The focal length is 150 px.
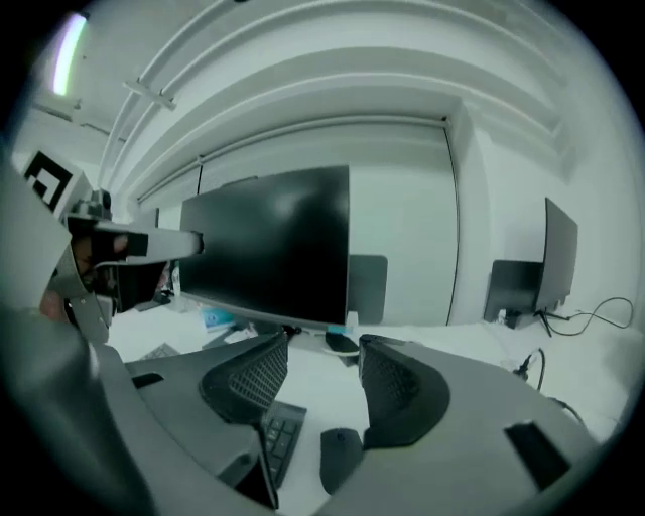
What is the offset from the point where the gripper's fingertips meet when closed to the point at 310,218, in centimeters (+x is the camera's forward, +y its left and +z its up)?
(17.1, 1.6, 12.9)

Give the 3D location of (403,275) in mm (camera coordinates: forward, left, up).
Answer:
(695, -395, -82)

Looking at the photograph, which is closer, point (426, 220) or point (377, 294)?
point (377, 294)

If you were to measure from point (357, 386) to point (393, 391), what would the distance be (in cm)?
26.7

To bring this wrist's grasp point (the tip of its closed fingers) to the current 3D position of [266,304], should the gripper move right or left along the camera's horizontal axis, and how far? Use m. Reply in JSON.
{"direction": "left", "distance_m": 0.113}

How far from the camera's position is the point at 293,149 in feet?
2.50

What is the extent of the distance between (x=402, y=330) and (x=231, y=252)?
1.834 ft

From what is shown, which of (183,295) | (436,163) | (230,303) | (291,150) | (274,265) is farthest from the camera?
(291,150)

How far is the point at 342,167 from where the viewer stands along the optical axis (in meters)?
0.26

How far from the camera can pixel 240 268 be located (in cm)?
31.9

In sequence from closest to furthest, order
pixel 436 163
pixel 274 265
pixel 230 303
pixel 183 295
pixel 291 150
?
pixel 274 265, pixel 230 303, pixel 183 295, pixel 436 163, pixel 291 150

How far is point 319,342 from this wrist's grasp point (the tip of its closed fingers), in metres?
0.36

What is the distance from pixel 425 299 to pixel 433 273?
0.14m

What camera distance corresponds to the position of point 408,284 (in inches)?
27.25

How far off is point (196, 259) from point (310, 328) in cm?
37.1

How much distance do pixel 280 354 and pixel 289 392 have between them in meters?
0.24

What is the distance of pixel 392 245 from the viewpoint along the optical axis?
0.70 meters

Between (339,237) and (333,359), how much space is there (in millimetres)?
297

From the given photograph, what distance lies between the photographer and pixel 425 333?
41.3 centimetres

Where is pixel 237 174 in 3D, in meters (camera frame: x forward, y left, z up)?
(0.854, 0.567, 0.557)

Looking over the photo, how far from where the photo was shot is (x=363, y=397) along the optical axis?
0.22 metres

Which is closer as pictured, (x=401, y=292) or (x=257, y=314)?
(x=257, y=314)

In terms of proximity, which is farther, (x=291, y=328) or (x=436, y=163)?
(x=436, y=163)

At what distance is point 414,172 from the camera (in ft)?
2.10

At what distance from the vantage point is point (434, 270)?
0.65 m

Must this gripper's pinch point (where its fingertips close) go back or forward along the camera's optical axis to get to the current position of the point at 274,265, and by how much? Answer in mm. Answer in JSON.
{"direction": "forward", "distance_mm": 191}

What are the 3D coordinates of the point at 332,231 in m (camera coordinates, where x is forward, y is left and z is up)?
(0.269, -0.016, 0.050)
